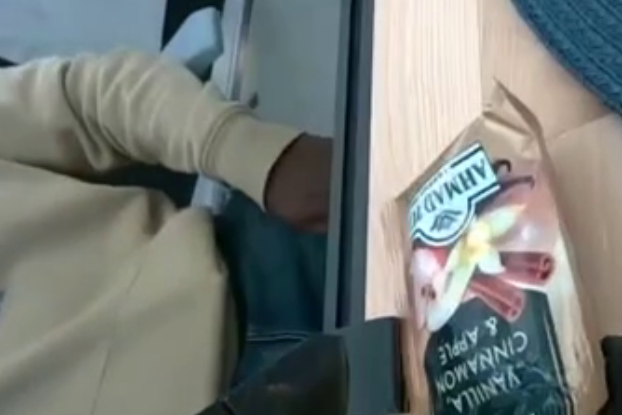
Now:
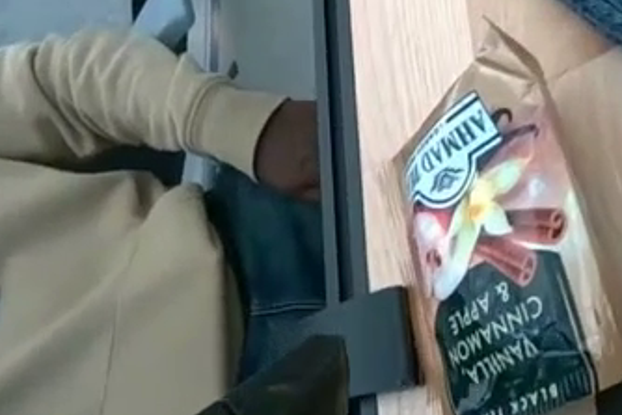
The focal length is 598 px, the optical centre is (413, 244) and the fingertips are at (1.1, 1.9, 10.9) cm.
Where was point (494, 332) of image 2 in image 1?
[480, 363]
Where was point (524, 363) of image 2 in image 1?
[506, 394]
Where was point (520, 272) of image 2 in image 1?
[509, 309]
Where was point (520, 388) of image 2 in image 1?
out of view
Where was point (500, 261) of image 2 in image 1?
[490, 297]
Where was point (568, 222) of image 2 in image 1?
[556, 266]
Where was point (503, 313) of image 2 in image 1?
[490, 346]
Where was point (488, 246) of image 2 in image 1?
[481, 283]
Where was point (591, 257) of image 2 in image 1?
[575, 299]
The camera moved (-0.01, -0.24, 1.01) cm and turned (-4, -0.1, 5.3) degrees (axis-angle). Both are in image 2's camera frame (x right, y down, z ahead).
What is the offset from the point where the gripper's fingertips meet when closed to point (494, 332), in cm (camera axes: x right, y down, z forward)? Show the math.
In image 1: (480, 363)
Lens distortion: small
Without the rotation = (480, 363) rotated by (4, 0.1, -5.3) degrees = (489, 314)
Disparity in y = 314 - 332 = -18 px
Pixels from centre = 314 - 244 = 70 px
Depth = (focal length * move down - pixels from centre * move ahead) / disparity = (598 * (-0.24) - 70 * 1.01) / (-18) = (-143.52 - 70.7) / (-18) = -214.22 / (-18) = 11.9 cm
Right of the camera = (x - centre x) * depth / focal length = (494 - 413) * 11.9 / 598 = 1.6 cm
Down from the camera = (y - centre y) * depth / focal length = (332 - 244) * 11.9 / 598 = 1.8 cm
From the fingertips = (right, down, depth) - fingertips = (1.6, 1.8, 11.9) - (1.1, 1.9, 10.9) = (0.5, -0.1, 1.0) cm
Between the fingers? maybe
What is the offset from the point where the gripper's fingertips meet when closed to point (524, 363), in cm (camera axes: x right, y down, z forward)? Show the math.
In image 1: (506, 394)
Lens distortion: small
Without the rotation = (506, 394) rotated by (4, 0.1, -5.3) degrees = (517, 341)
Disparity in y = 341 - 363 = -22 px
Pixels from centre = 341 - 244 = 97 px
Depth = (focal length * move down - pixels from centre * move ahead) / disparity = (598 * (-0.24) - 97 * 1.01) / (-22) = (-143.52 - 97.97) / (-22) = -241.49 / (-22) = 11.0 cm
Right of the camera = (x - centre x) * depth / focal length = (524 - 413) * 11.0 / 598 = 2.0 cm
Down from the camera = (y - centre y) * depth / focal length = (363 - 244) * 11.0 / 598 = 2.2 cm
From the fingertips = (right, down, depth) - fingertips = (2.0, 2.2, 11.0) - (1.1, 1.9, 10.9) = (0.9, 0.3, 0.1) cm
Between the fingers? yes
